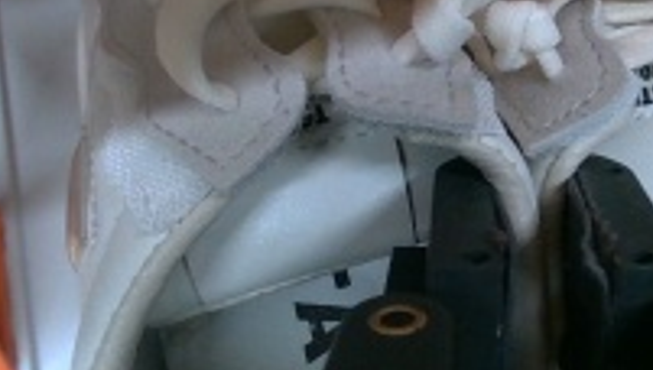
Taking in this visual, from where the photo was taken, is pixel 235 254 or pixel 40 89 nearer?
pixel 235 254

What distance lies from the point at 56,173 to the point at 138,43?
89 millimetres

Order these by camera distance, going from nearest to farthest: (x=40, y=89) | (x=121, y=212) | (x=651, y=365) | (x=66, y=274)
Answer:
(x=651, y=365) → (x=121, y=212) → (x=66, y=274) → (x=40, y=89)

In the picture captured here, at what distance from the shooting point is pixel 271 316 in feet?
0.329

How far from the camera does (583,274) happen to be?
0.257 feet

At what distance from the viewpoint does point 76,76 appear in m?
0.196

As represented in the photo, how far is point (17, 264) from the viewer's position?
0.571ft

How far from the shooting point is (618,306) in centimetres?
7.1

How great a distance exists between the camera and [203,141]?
0.092 meters

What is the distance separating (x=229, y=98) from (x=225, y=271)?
23 mm

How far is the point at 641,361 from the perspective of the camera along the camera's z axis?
0.235ft

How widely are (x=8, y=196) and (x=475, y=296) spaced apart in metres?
0.140

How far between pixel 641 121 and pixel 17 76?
16.2cm

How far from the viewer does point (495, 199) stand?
8.8cm

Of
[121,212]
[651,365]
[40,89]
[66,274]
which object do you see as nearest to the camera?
[651,365]

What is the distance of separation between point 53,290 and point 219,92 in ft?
0.317

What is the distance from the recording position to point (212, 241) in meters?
0.097

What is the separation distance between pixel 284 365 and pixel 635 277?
50mm

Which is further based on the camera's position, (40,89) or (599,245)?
(40,89)

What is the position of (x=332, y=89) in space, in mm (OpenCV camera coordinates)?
(1, -12, 91)

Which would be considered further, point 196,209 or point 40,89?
point 40,89

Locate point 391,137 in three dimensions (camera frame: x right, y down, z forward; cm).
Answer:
(0.9, -0.6, 9.6)

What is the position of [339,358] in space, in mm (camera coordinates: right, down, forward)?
(1, 16, 67)
